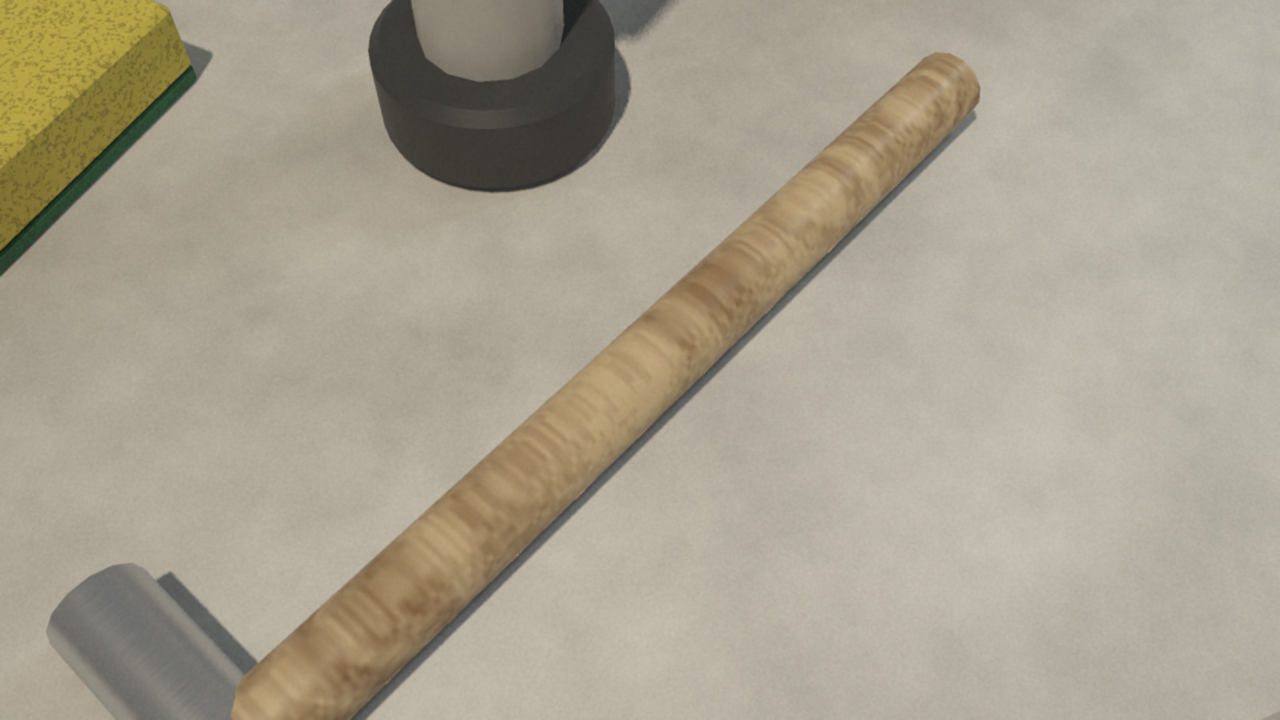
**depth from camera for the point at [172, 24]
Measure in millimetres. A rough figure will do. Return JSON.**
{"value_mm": 382}

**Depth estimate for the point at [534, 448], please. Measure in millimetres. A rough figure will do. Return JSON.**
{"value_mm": 296}

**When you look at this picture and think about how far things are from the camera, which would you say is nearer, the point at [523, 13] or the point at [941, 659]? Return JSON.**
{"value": "point at [941, 659]"}

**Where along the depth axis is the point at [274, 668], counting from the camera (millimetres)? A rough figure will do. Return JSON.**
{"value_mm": 263}

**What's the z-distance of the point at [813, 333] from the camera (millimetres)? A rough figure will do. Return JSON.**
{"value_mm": 348}

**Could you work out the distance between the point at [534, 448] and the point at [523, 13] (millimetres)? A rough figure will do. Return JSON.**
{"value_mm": 135}

